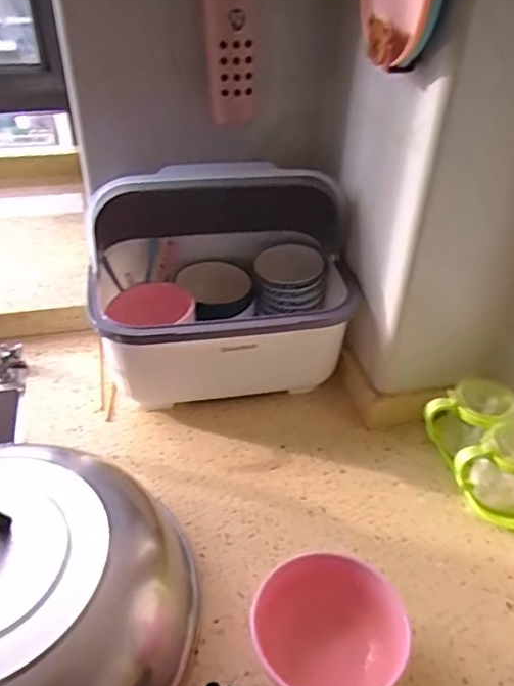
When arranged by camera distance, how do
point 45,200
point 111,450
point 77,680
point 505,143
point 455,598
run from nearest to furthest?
point 77,680 < point 455,598 < point 505,143 < point 111,450 < point 45,200

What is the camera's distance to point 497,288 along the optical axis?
0.85 meters

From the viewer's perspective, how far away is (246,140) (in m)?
0.92

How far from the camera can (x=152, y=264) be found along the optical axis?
95.5 centimetres

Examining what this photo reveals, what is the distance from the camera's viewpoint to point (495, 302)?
856 mm

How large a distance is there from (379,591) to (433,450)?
11.68 inches

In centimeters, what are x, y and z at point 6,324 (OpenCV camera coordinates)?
(-43.1, -3.0, 100.7)

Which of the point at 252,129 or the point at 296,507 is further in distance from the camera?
the point at 252,129

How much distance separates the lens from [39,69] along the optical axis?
54.91 inches

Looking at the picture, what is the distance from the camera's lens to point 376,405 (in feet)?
2.77

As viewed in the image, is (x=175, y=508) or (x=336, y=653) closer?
(x=336, y=653)

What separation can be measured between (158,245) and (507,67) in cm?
55.5

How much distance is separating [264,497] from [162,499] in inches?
5.23

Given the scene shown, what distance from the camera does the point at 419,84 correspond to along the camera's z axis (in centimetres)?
64.2

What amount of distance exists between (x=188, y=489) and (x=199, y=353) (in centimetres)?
18.5

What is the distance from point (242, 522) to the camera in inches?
28.57

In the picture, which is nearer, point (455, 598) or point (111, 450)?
point (455, 598)

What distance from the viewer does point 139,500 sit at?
2.383ft

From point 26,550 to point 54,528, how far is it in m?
0.04

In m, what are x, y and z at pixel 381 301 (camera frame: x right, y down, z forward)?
(0.176, -0.058, 0.816)

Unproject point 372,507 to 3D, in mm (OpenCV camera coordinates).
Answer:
(152, 217, 749)

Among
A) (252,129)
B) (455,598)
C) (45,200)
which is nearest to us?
(455,598)

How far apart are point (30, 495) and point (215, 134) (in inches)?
24.09
